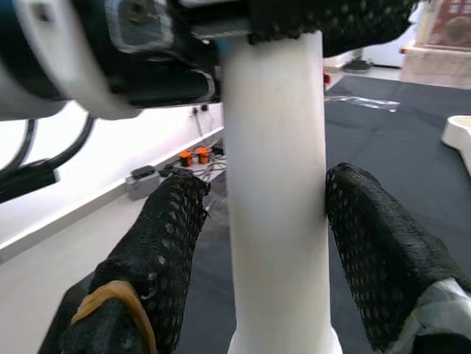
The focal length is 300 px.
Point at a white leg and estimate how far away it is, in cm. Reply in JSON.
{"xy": [274, 92], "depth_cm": 8.4}
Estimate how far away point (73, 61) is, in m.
0.087
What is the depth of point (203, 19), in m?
0.074
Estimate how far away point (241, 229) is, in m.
0.096
